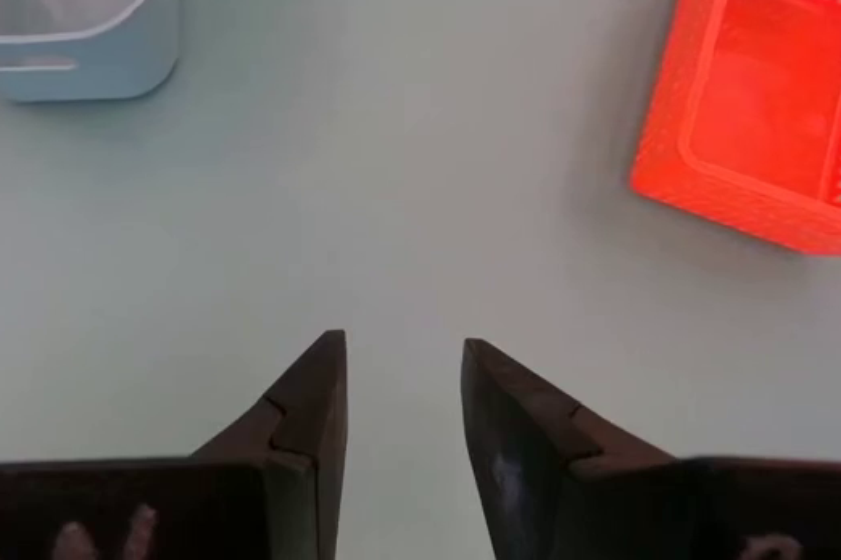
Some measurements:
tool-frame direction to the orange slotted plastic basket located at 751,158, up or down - up
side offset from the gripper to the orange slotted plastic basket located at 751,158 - right 17.5 centimeters
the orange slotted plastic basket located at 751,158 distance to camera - 24.4 centimeters
